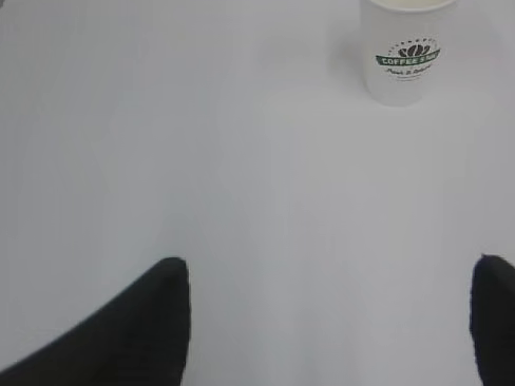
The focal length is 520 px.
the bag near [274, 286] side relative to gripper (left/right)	Not visible
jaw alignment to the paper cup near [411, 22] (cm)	right: 5.7, then up: 3.7
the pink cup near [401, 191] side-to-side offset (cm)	Pink cup not visible
